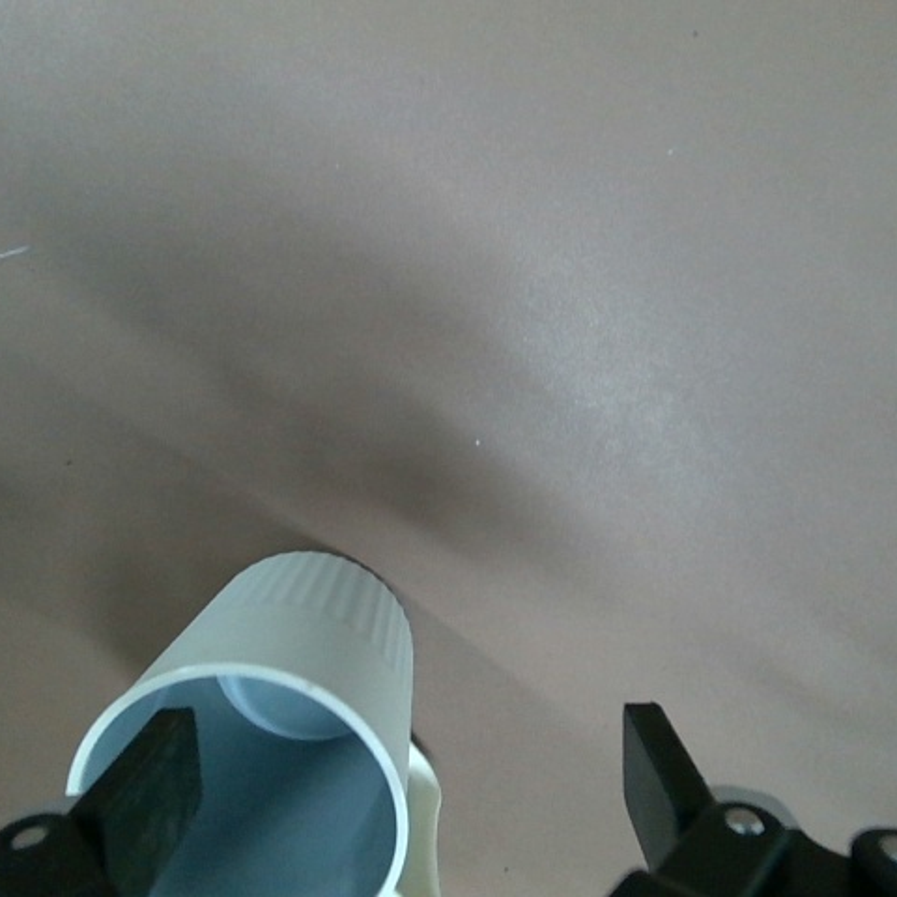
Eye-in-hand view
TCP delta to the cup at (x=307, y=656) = left 2.8 cm, up 0.6 cm, forward 2.0 cm
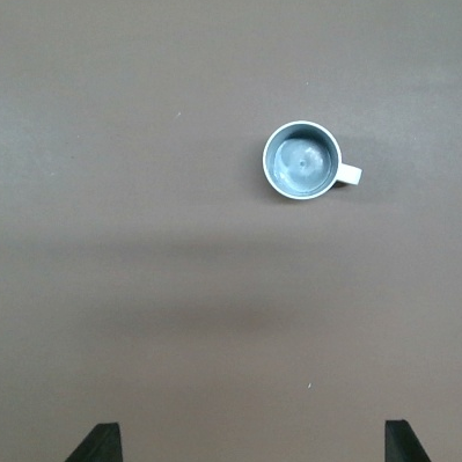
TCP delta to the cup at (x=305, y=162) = right 4.0 cm, up 13.9 cm, forward 41.0 cm
